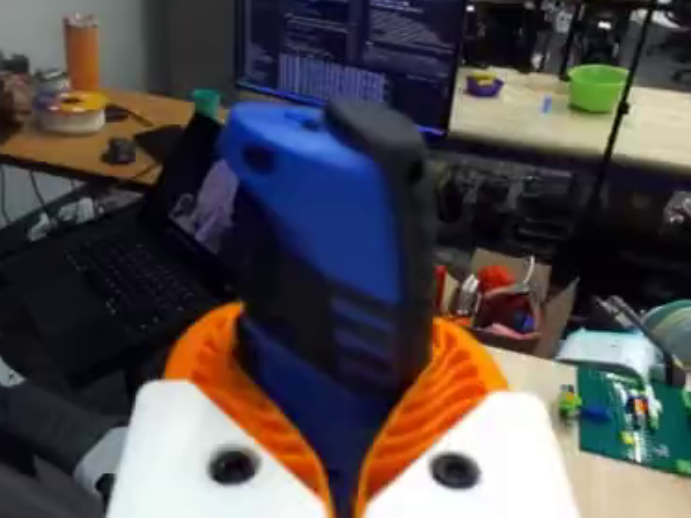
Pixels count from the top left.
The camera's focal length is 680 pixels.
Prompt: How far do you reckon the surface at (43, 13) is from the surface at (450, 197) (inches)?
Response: 69.9

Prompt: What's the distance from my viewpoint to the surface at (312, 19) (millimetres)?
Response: 1540

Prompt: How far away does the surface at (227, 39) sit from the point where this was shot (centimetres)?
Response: 311.9

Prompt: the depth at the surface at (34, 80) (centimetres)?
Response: 184.8

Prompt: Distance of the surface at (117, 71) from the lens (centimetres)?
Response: 319.0

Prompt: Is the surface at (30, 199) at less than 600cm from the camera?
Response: Yes.

